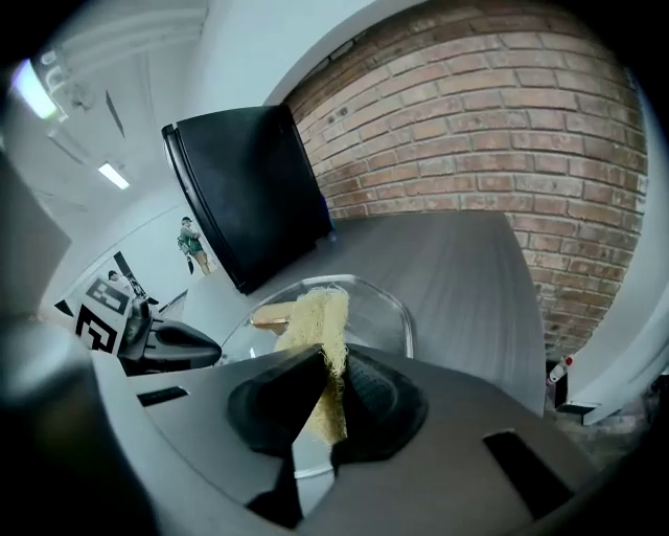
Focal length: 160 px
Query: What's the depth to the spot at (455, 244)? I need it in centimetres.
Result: 28.5 centimeters.
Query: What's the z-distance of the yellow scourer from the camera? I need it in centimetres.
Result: 12.0 centimeters.
